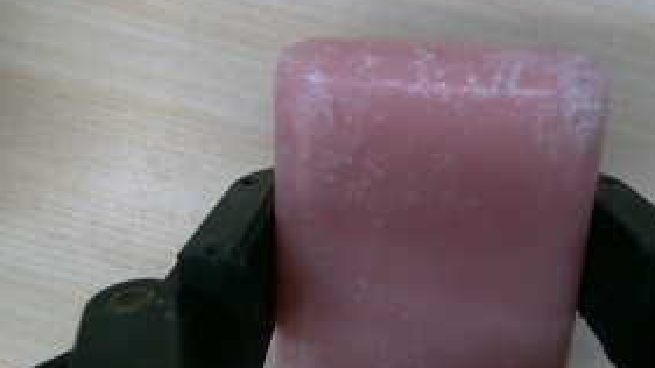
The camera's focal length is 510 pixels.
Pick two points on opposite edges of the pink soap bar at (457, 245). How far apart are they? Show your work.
Real span ≈ 4.4 cm
Endpoints: (278, 245), (583, 245)
Span in the image = 583 - 278 = 305 px
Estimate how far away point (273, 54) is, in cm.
12.0
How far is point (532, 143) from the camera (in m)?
0.065
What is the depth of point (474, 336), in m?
0.071
